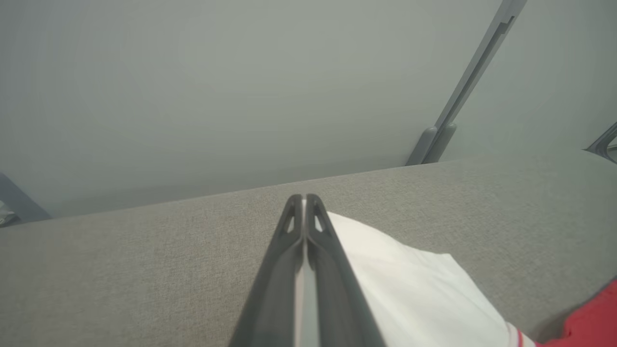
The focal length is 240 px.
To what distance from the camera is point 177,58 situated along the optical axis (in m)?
0.288

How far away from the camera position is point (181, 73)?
0.991 ft

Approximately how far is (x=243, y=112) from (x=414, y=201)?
27.5 cm

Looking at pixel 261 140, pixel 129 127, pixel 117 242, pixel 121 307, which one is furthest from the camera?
pixel 261 140

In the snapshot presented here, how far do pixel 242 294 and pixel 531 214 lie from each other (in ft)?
1.080

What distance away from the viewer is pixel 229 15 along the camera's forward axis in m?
0.271

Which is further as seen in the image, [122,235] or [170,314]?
[122,235]

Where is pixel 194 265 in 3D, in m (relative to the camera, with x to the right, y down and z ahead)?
(-0.085, 0.061, 0.173)

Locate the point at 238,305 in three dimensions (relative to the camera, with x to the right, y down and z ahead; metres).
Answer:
(-0.047, 0.081, 0.156)

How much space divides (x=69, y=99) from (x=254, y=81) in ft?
0.779

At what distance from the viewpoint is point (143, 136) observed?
0.345 m

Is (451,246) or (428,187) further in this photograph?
(428,187)

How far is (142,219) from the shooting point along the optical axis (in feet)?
0.654

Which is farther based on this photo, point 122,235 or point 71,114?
point 71,114

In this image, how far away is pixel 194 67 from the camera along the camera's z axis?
30.2 cm

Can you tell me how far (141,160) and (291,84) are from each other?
266 mm

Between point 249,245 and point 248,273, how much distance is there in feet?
0.079

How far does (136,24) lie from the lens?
0.822 ft

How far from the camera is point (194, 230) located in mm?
196

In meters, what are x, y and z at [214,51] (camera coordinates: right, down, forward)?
(-0.120, -0.168, 0.295)

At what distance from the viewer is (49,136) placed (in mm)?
308

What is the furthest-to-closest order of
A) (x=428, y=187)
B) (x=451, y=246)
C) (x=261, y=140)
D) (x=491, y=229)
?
(x=261, y=140) > (x=428, y=187) > (x=491, y=229) > (x=451, y=246)

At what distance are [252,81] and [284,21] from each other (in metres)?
0.087
